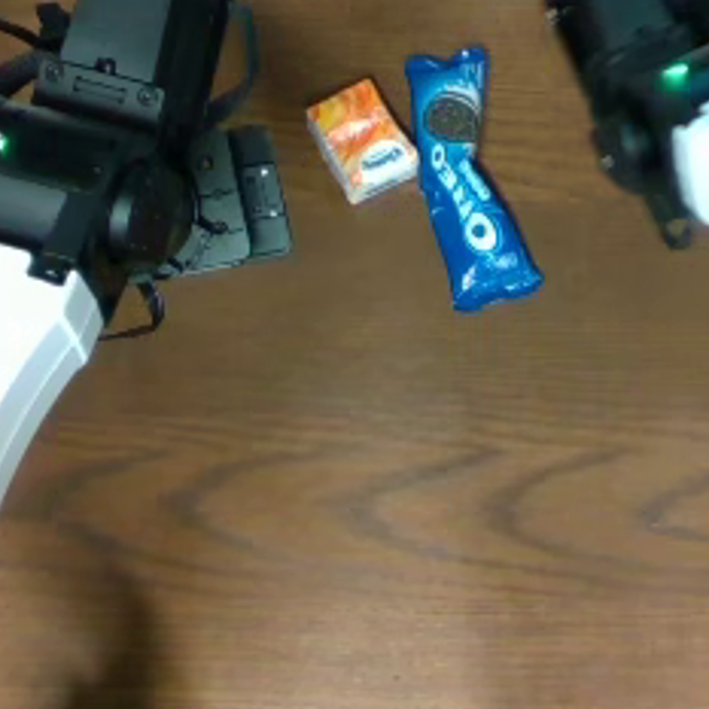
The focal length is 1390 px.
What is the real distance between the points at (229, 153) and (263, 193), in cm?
3.1
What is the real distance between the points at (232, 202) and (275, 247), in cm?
3.5
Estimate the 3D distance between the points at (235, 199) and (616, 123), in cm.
18.6
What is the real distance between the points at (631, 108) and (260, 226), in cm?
19.0
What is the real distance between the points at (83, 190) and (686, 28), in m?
0.372
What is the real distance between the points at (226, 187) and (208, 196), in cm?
1.0
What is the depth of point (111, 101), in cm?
53.1
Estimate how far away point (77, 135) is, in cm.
47.9
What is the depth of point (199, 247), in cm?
65.7
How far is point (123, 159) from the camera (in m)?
0.480
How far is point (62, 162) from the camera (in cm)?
47.2
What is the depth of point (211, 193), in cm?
65.7
